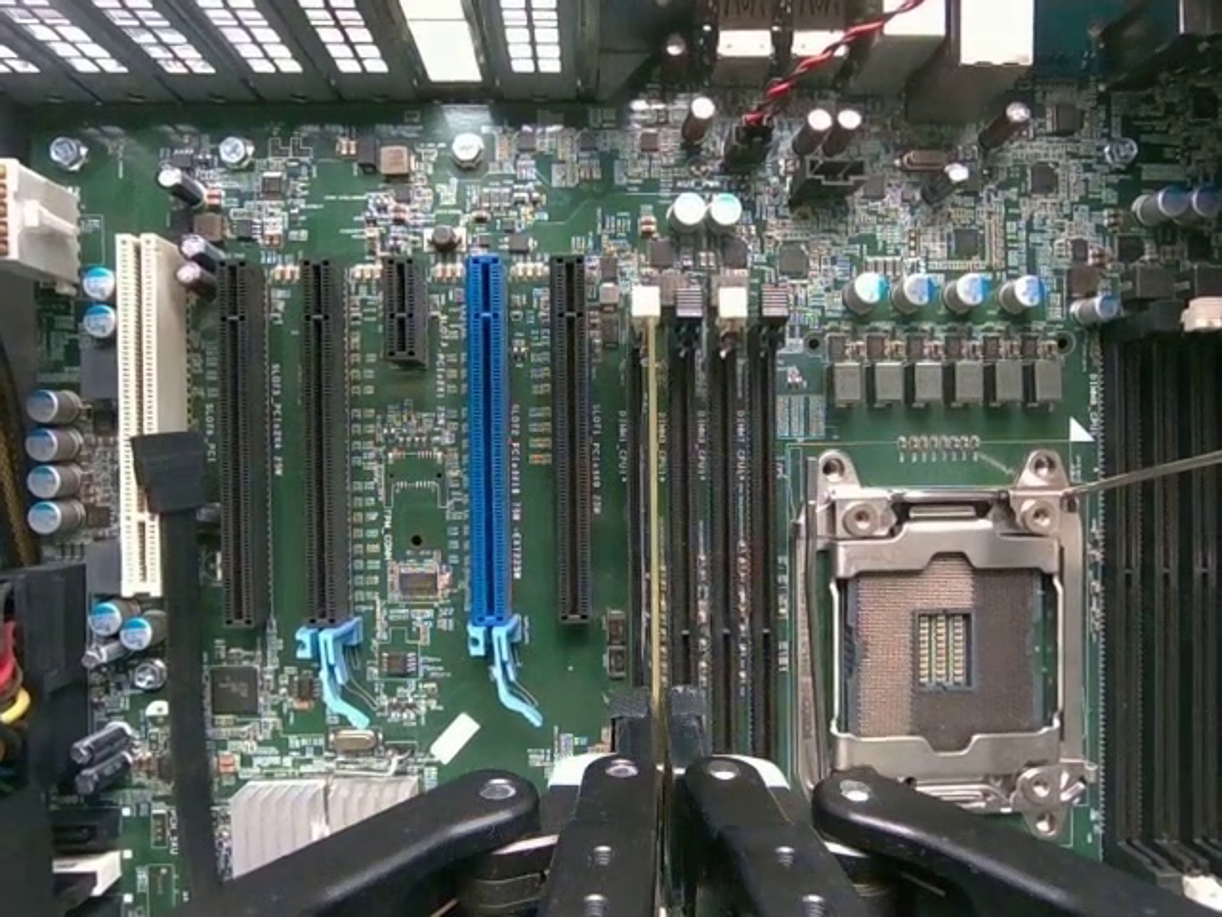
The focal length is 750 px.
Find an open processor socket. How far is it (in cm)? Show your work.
Location: (946, 619)
Edge pixels: (833, 645), (1083, 641)
Size in the image = √((1083 - 833)² + (645 - 641)²) = 250 px
Actual size ≈ 6.7 cm
Depth = focal length · actual size / size in the image = 750 · 6.7 / 250 = 20.1 cm
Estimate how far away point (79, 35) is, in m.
0.161
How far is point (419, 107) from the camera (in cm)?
19.1
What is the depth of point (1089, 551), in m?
0.197
